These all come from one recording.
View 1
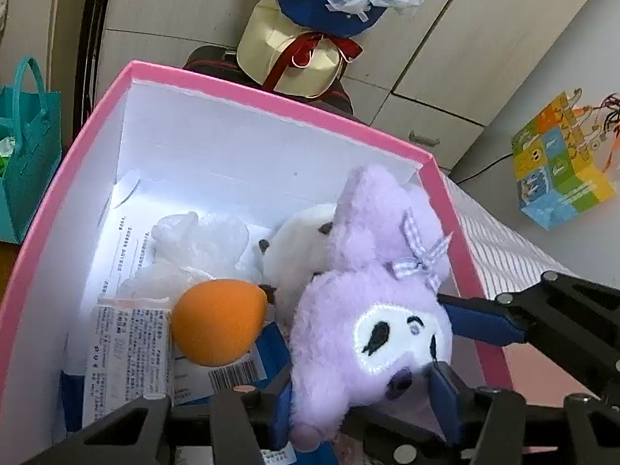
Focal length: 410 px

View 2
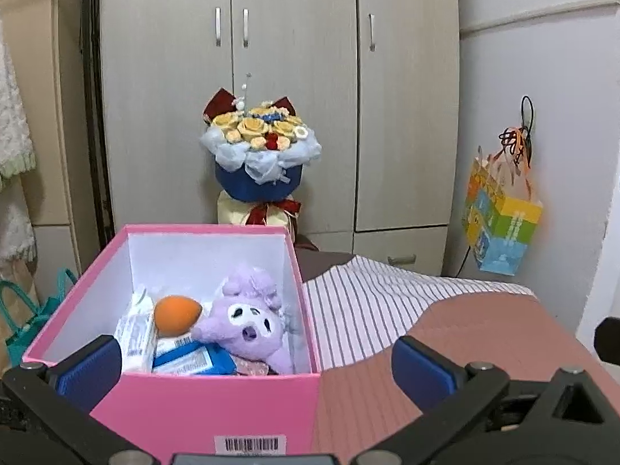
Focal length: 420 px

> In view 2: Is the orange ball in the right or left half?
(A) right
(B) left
(B)
